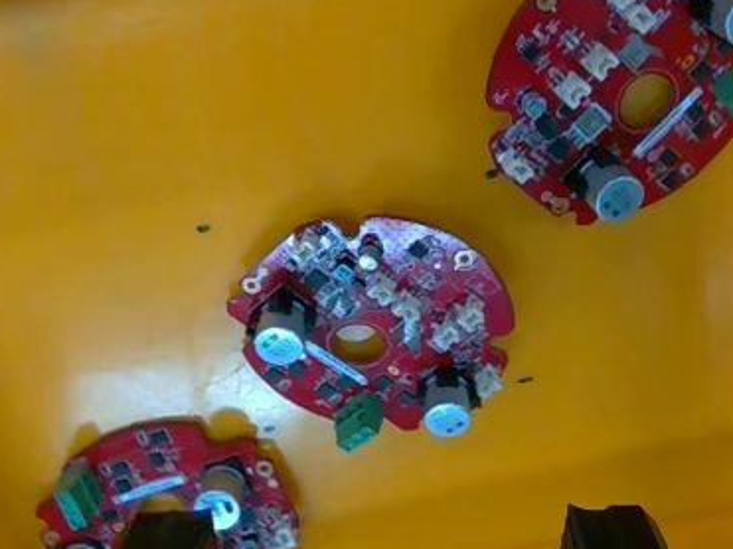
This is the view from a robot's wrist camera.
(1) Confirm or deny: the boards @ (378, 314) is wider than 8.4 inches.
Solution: nope
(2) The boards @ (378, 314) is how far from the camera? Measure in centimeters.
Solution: Roughly 25.5 centimeters from the viewpoint.
